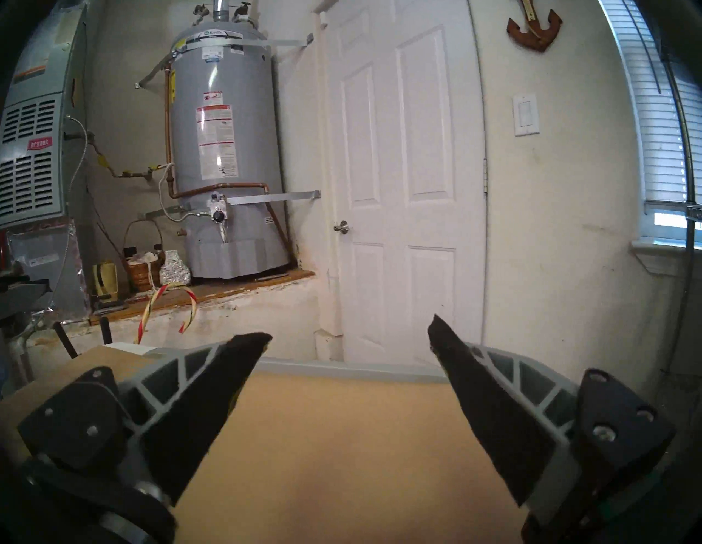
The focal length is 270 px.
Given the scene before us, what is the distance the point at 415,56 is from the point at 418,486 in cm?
120.8

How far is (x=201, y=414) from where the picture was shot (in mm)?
69

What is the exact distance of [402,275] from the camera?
1.140 meters

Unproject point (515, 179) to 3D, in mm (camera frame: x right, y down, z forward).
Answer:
(478, -247, 703)

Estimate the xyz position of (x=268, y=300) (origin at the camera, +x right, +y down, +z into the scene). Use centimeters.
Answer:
(-41.9, 17.6, 140.7)

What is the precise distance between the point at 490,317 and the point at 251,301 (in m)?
1.084

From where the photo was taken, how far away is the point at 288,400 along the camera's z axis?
10.05 inches

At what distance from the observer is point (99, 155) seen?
4.147 ft

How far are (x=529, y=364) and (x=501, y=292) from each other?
33.01 inches

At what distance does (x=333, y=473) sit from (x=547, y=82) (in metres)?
0.915

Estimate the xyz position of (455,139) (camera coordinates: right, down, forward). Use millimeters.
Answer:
(366, -427, 852)

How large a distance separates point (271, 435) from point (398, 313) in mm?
1029

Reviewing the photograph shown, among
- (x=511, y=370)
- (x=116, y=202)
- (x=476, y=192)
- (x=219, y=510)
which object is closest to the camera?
(x=511, y=370)

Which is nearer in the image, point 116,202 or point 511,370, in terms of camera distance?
point 511,370

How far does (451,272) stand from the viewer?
955mm

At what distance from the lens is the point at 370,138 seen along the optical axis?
1147 millimetres

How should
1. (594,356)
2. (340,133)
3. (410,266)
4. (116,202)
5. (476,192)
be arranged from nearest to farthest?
1. (594,356)
2. (476,192)
3. (410,266)
4. (340,133)
5. (116,202)

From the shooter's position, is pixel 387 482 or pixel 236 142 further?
pixel 236 142

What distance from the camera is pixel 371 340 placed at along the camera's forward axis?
1.370m

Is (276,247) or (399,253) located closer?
(399,253)

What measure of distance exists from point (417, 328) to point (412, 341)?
0.231 feet

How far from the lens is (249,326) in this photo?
1349 mm

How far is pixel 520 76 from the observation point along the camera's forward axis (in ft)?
2.032
